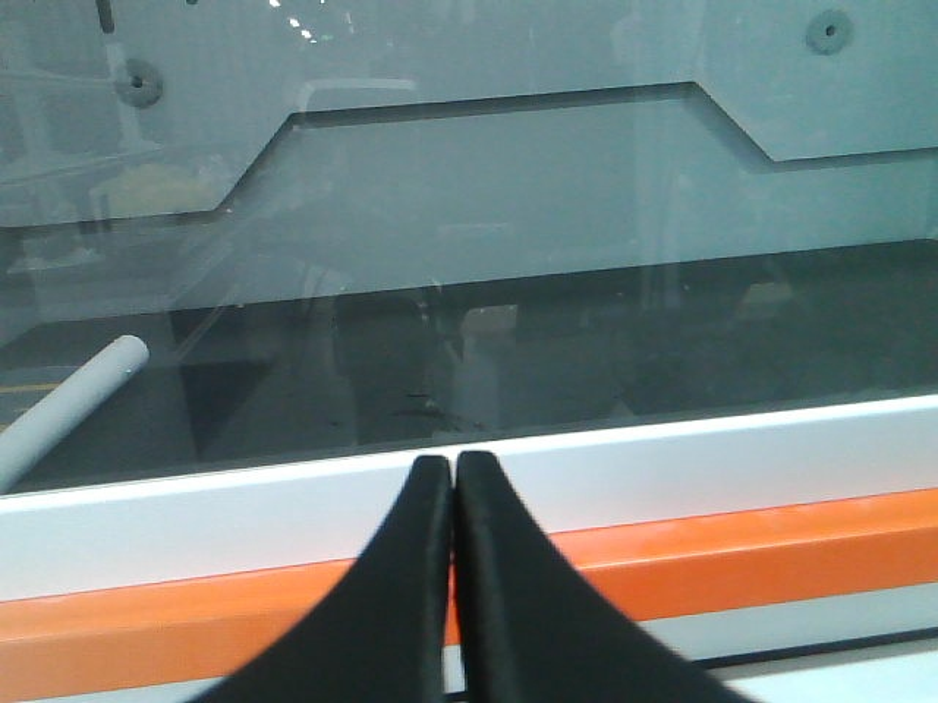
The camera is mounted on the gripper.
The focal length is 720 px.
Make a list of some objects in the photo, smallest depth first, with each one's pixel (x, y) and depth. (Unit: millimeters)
- white cylindrical tube: [28, 440]; 515 mm
- clear glass panel: [326, 227]; 937 mm

